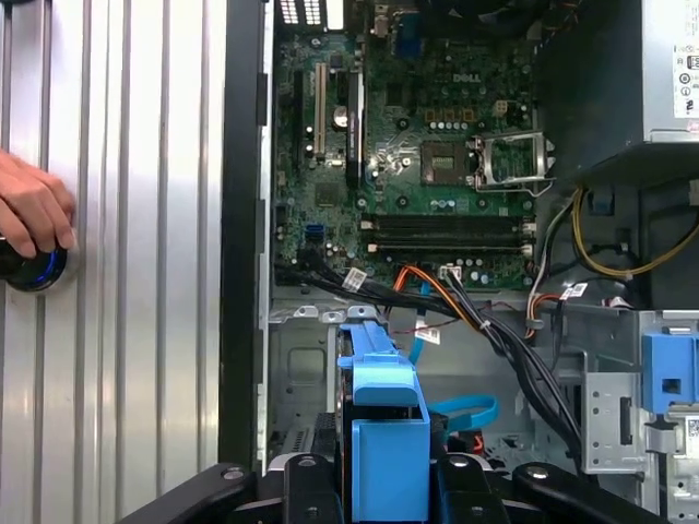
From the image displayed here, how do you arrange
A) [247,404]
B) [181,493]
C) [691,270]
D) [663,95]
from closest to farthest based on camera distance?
[181,493]
[247,404]
[663,95]
[691,270]

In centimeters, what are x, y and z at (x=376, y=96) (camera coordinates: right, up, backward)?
(2.8, 16.3, -41.3)

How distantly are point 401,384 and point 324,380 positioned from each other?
0.309 m

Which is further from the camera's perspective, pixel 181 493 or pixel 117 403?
pixel 117 403

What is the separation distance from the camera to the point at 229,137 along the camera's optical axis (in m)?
0.250

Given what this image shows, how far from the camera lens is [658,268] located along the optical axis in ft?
1.273

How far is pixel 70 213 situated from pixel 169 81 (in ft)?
0.539

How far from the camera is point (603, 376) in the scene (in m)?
0.258

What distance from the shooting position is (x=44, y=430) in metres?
0.417

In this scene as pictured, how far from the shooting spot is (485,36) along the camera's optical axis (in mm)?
366

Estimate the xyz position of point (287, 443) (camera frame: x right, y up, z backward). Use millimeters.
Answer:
(-52, -154, -376)

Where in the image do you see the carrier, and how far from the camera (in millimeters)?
(377,415), 120 millimeters

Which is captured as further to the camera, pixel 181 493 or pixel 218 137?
pixel 218 137

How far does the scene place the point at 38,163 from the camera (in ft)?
1.404

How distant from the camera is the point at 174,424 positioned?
16.54 inches

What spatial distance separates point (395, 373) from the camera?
0.124m

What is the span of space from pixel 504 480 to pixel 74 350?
0.436 metres

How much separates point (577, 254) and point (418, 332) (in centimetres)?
16.3
